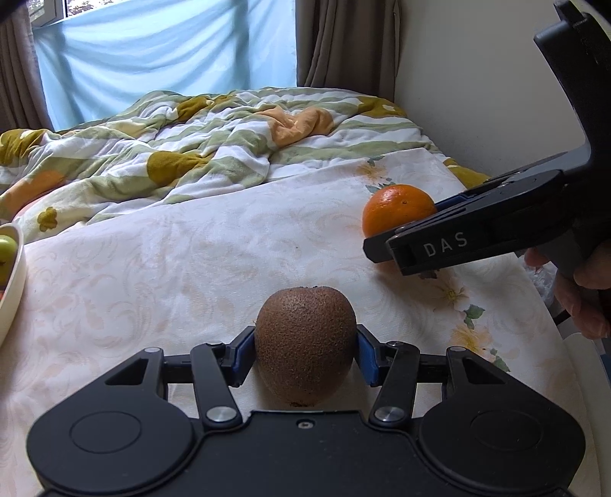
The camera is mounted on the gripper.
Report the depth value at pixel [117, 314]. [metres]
approx. 0.167 metres

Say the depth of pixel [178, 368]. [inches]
approx. 3.7 inches

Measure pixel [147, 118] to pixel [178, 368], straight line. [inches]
approx. 39.0 inches

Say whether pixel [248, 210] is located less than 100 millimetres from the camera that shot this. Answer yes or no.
no

